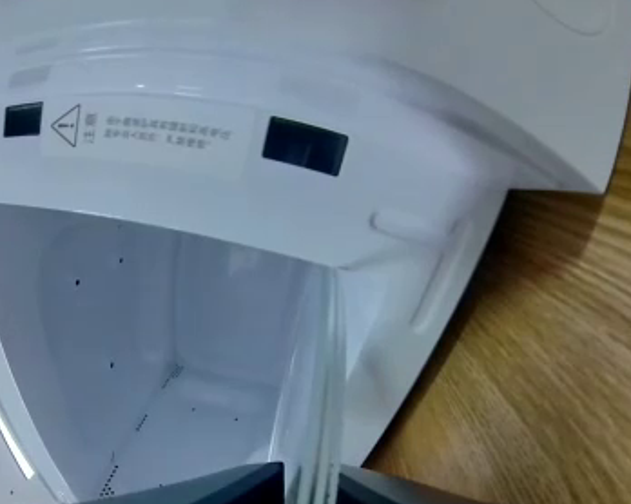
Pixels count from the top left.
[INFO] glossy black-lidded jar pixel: not in the image
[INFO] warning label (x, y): (156, 131)
